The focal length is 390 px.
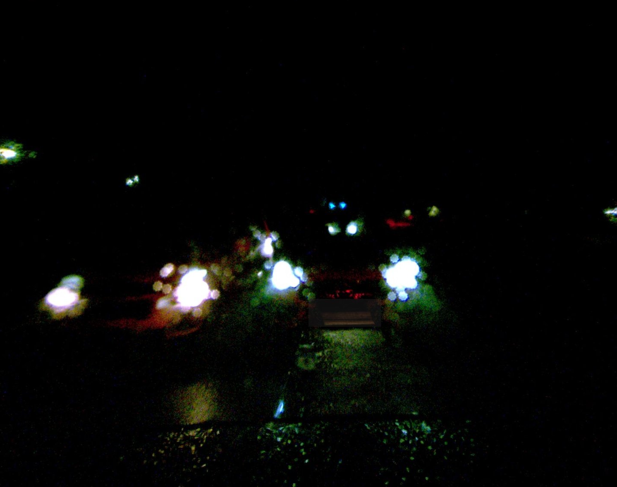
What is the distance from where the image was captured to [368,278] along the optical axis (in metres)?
4.58

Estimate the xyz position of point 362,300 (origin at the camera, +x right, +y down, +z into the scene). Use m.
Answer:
(0.63, 0.66, 4.52)

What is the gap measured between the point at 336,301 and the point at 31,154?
61.3 metres

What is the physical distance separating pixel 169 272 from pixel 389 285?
2.65 m

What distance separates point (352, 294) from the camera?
436 centimetres

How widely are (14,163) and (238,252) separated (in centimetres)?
5964

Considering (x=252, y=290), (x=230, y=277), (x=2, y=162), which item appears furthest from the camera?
(x=2, y=162)

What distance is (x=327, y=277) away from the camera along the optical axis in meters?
4.62

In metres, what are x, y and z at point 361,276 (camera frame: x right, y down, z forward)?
(0.63, 0.39, 4.60)

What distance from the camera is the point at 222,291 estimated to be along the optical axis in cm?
524

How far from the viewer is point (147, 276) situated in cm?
482

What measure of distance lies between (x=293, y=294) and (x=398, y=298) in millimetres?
1240

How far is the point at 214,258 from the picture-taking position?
16.6 feet

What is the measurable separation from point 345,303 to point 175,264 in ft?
6.63

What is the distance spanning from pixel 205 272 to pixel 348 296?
5.91 ft

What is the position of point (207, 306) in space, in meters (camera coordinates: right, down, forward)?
(-1.16, 0.72, 4.75)

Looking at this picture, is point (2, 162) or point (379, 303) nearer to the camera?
point (379, 303)

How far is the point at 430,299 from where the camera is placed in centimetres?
759

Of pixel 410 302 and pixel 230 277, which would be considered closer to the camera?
pixel 410 302

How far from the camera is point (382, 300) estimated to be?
453cm

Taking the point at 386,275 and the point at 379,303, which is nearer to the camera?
the point at 379,303

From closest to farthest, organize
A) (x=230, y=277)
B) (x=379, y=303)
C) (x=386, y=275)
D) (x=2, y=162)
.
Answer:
(x=379, y=303) → (x=386, y=275) → (x=230, y=277) → (x=2, y=162)

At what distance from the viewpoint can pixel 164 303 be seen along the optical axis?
4.46 metres
